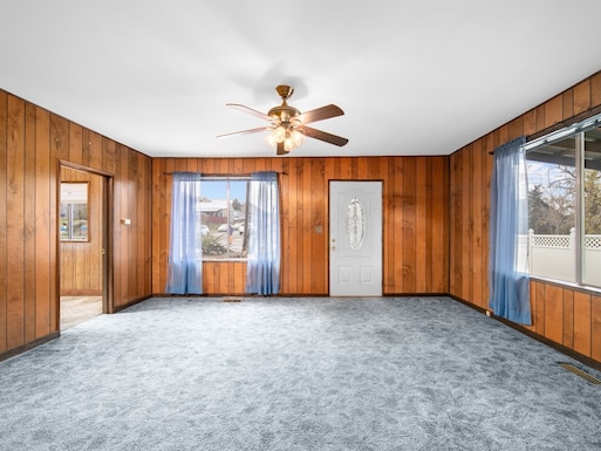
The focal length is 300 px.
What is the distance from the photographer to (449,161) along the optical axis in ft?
18.4

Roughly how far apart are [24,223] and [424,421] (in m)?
4.12

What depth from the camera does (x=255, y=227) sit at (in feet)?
18.4

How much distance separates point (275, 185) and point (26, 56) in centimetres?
360

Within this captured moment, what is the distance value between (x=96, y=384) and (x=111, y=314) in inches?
96.5

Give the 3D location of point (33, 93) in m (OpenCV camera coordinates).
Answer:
(-2.64, -1.30, 3.13)

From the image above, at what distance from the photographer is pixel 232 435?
179cm

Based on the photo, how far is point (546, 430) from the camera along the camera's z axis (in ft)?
5.80

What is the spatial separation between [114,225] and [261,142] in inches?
102

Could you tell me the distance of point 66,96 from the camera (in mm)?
3210

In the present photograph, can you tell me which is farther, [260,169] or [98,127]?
[260,169]

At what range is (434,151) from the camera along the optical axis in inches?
210

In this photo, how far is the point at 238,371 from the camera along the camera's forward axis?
2634 mm

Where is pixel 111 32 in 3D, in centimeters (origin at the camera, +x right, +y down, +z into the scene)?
(-129, -132, 216)

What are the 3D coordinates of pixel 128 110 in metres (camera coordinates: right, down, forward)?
(-1.96, -1.30, 3.57)

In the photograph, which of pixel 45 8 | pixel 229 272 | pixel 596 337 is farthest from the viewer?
pixel 229 272

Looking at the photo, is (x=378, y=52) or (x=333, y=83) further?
(x=333, y=83)

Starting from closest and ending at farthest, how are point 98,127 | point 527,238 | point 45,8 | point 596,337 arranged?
point 45,8 < point 596,337 < point 527,238 < point 98,127

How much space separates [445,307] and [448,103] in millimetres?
3104

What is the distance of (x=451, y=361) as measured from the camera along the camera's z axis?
2771 mm

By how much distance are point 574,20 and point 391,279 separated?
4.30 metres

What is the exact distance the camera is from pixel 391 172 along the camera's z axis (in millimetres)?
5637

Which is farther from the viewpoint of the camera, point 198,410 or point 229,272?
point 229,272
